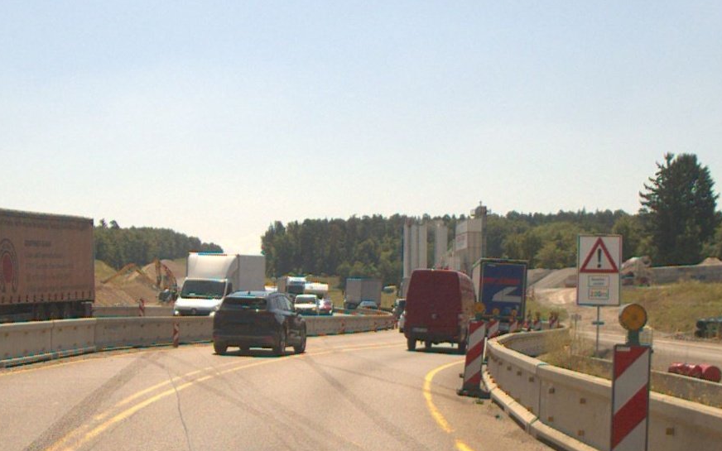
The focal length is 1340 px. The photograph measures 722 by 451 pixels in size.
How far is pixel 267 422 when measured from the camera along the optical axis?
16081 millimetres

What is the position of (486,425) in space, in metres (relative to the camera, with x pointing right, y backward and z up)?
(1.53, -16.63, -2.36)

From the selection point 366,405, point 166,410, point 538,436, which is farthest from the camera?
point 366,405

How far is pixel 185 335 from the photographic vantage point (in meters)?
40.5

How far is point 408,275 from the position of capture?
1748 inches

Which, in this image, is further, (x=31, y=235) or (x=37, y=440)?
(x=31, y=235)

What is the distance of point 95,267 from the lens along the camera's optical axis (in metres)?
49.9

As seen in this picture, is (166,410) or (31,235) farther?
(31,235)

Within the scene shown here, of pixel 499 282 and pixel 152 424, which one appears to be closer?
pixel 152 424

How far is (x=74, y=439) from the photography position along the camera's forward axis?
13551 mm

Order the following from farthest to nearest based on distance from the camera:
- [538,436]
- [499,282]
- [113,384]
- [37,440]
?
[499,282] → [113,384] → [538,436] → [37,440]

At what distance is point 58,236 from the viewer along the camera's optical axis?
4617 centimetres

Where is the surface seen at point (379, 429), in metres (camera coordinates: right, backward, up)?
(0.22, -15.74, -2.28)

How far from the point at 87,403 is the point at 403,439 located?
207 inches

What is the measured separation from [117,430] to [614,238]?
91.2ft

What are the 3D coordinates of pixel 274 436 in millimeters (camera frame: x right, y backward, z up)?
(-941, -14517, -2200)

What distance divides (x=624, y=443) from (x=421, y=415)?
760 cm

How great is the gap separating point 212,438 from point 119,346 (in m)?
20.5

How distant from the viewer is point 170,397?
63.6 feet

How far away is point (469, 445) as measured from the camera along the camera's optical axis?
1444 centimetres

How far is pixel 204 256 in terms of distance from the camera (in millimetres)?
53643

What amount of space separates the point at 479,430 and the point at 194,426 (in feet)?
11.1

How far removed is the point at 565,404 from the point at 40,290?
32.0m
